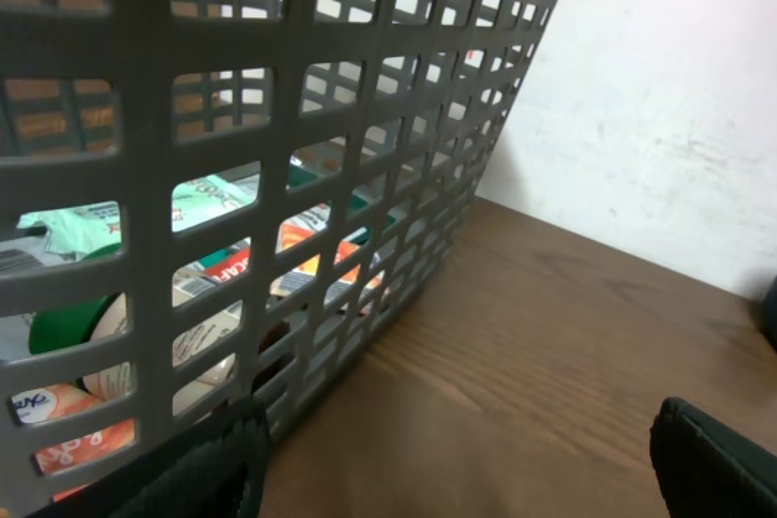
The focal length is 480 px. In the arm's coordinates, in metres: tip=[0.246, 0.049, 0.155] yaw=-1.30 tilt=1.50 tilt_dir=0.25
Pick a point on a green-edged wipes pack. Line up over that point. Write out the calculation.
Green-edged wipes pack: at (84, 226)
Where the gripper would land: below the picture
Offset right in the picture ≈ -0.205 m
Offset up in the picture ≈ 0.192 m
Picture right, in the arm's axes = (cos(yaw), sin(yaw)) = (cos(-1.30), sin(-1.30)) = (0.267, -0.964)
Picture up, in the arm's axes = (-sin(yaw), cos(yaw)) = (0.964, 0.267)
Move = offset right × picture right + offset up × picture up = -0.205 × (0.267, -0.964) + 0.192 × (0.964, 0.267) = (0.130, 0.249) m
Target = tip + move = (0.246, 0.049) + (0.130, 0.249) = (0.376, 0.298) m
Distance to move = √(0.130² + 0.249²) = 0.281 m
Lined up before moving (within 0.02 m)? 0.281 ≥ 0.02, so no
